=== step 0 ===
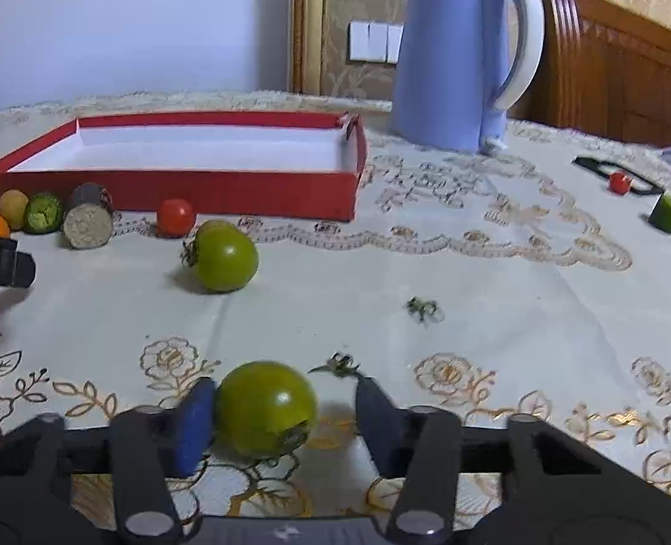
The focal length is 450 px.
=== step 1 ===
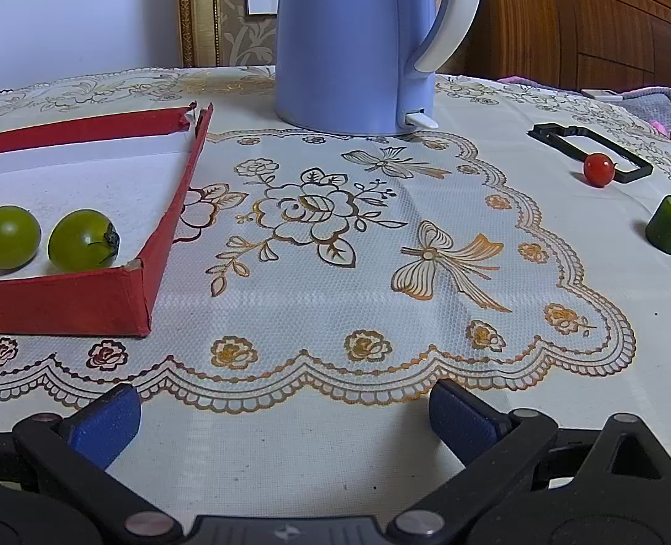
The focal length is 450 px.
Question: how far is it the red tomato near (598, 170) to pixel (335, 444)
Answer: The red tomato near (598, 170) and pixel (335, 444) are 30.9 cm apart.

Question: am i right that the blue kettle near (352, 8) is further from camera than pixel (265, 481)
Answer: Yes

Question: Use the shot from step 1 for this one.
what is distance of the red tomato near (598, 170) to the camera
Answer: From the look of it, the red tomato near (598, 170) is 32.2 cm from the camera.

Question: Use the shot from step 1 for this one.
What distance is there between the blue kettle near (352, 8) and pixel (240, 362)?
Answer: The blue kettle near (352, 8) and pixel (240, 362) are 27.9 cm apart.

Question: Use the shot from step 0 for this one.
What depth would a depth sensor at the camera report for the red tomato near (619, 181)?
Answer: Seen from the camera, the red tomato near (619, 181) lies at a depth of 44.3 cm.

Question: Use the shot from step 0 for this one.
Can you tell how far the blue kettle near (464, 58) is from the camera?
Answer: The distance between the lens and the blue kettle near (464, 58) is 46.5 cm.

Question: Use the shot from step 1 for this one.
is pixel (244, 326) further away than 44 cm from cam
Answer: No

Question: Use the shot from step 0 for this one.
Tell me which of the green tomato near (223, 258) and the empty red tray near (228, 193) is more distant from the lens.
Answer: From the camera's viewpoint, the farther of the green tomato near (223, 258) and the empty red tray near (228, 193) is the empty red tray.

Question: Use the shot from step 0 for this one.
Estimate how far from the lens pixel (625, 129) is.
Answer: Looking through the camera, pixel (625, 129) is about 106.0 cm away.

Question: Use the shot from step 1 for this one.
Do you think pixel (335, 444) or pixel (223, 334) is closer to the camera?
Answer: Of pixel (335, 444) and pixel (223, 334), nearest the camera position is pixel (335, 444).

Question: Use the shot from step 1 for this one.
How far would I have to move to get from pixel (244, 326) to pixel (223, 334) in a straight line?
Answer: Straight-line distance, pixel (244, 326) to pixel (223, 334): 1.0 cm.

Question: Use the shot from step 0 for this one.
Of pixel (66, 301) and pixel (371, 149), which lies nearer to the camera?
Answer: Out of pixel (66, 301) and pixel (371, 149), closest to the camera is pixel (66, 301).

